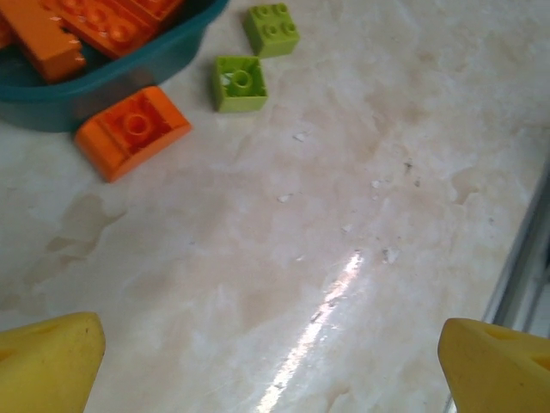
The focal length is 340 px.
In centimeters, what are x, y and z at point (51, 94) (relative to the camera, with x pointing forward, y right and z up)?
(14.3, -9.3, 4.9)

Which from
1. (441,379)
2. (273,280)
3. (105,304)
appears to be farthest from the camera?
(441,379)

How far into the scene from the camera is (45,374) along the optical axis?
0.07 meters

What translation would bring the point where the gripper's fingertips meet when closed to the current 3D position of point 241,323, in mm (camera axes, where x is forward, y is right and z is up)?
(120, -19, -38)

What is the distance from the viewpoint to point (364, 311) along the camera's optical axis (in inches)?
9.64

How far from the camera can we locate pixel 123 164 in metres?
0.19

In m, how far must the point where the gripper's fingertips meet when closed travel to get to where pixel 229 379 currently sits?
0.13

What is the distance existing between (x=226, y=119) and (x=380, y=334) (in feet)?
0.63

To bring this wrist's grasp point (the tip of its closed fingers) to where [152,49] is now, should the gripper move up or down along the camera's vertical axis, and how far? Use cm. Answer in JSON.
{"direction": "up", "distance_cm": 11.2}

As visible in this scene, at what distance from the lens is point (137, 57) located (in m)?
0.16

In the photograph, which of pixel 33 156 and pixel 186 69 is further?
pixel 186 69

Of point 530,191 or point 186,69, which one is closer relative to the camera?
point 186,69

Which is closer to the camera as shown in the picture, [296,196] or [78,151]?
[78,151]

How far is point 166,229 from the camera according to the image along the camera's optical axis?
0.691 ft

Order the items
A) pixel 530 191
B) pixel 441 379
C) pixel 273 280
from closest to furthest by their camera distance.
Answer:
1. pixel 273 280
2. pixel 441 379
3. pixel 530 191

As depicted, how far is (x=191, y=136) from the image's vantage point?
0.23 metres

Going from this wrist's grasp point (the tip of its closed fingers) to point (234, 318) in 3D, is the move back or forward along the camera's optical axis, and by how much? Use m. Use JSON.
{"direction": "forward", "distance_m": 0.119}

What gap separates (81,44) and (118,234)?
12.5 centimetres

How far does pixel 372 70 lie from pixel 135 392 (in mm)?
302

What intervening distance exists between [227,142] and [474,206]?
232 millimetres

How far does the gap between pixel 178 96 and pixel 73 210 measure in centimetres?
10.0

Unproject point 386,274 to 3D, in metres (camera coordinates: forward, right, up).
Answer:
(0.258, 0.089, -0.050)

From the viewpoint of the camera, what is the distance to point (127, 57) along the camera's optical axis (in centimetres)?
15.7

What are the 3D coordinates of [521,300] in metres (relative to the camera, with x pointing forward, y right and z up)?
(0.302, 0.228, -0.083)

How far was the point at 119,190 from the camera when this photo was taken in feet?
0.68

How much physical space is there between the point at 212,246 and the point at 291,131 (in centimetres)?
10.6

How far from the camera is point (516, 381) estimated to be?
6.6cm
